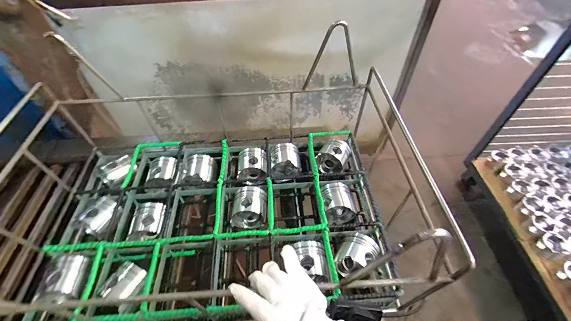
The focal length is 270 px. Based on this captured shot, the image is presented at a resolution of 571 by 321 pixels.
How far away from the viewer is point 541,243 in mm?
1128

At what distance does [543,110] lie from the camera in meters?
1.269

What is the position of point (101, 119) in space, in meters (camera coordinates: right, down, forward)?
(-0.726, -0.164, 1.054)

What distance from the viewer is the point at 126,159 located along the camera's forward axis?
2.557 ft

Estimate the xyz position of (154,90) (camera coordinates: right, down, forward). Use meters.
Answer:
(-0.645, -0.345, 1.312)

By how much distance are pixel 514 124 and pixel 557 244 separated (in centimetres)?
59.2

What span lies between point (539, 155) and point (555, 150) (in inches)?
3.74

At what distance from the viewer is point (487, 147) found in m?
1.447

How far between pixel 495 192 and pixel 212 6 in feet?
5.086

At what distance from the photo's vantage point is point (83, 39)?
3.595 ft

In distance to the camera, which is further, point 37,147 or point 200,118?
point 200,118

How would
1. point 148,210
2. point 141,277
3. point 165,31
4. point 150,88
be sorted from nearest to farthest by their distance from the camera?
point 141,277 → point 148,210 → point 165,31 → point 150,88

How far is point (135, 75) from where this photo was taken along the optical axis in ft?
4.088

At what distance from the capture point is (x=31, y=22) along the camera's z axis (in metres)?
0.814

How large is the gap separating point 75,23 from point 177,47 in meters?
0.409

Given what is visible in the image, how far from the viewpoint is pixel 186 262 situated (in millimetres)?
696

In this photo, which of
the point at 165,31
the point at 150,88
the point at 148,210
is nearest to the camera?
the point at 148,210

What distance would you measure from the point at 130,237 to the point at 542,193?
5.513 ft

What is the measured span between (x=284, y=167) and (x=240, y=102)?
734mm

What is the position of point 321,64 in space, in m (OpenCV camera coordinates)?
(0.185, -0.488, 1.358)

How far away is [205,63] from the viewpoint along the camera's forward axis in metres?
1.248

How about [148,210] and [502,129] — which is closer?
[148,210]

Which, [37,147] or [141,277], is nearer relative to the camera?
[141,277]
